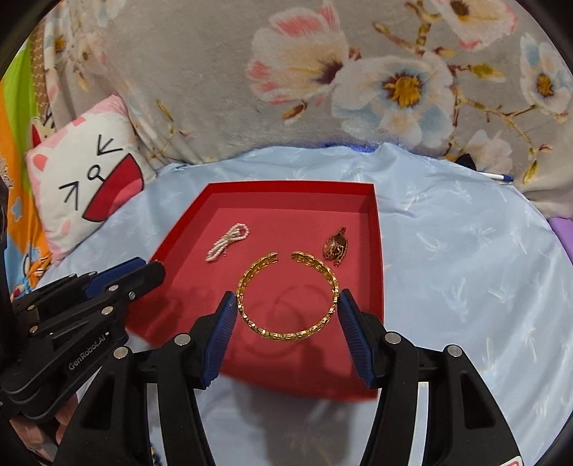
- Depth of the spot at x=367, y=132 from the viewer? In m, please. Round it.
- 0.35 m.
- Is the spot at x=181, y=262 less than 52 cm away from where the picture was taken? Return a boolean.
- True
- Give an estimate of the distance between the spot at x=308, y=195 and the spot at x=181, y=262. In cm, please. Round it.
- 19 cm.
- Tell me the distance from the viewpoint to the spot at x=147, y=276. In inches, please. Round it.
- 5 in.
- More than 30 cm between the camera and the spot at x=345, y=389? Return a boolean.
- False
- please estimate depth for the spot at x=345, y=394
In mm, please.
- 146 mm.
